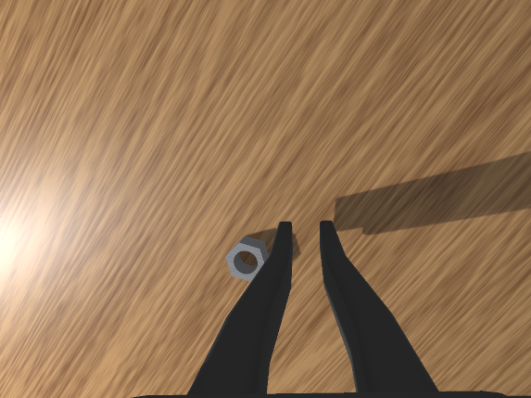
sideways and vertical correction to aim the gripper at the nut?
left: 29 mm / down: 18 mm
sideways and vertical correction to aim the gripper at the point at (300, 260)?
left: 2 mm / down: 16 mm
sideways and vertical correction to aim the gripper at the point at (396, 135)?
right: 35 mm / up: 40 mm
